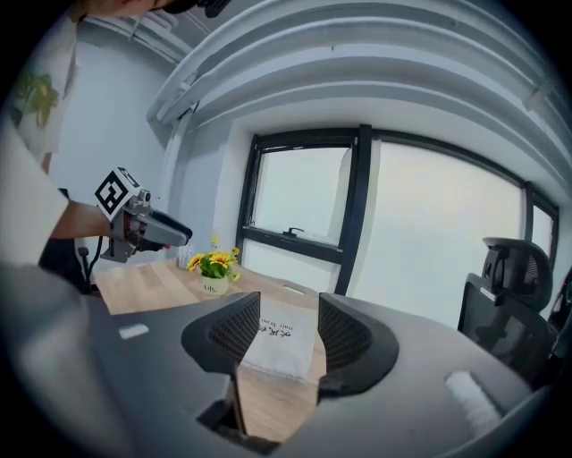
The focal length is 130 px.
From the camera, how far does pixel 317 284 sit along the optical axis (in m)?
0.940

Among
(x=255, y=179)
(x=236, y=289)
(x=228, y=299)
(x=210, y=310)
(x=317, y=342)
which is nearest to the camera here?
(x=210, y=310)

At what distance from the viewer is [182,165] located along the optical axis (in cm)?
116.2

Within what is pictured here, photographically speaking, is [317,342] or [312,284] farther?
[312,284]

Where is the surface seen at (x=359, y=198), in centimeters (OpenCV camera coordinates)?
(42.6, -17.1, 73.6)

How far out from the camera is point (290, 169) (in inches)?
40.82

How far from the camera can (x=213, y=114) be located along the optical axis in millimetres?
1028

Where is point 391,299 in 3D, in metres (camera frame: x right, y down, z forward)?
(0.698, 0.487, 0.708)

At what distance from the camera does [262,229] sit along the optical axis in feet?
3.770

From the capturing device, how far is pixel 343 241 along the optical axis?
0.822 m

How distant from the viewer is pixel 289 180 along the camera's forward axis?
41.22 inches

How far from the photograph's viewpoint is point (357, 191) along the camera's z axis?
74.2cm

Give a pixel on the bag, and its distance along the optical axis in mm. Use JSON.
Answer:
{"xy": [284, 344], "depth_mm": 300}

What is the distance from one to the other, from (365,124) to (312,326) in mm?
1137

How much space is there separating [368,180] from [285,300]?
78.9cm

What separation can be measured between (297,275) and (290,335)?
26.57 inches

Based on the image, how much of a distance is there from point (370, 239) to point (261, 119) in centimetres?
115.3

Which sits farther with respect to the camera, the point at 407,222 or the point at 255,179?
the point at 255,179
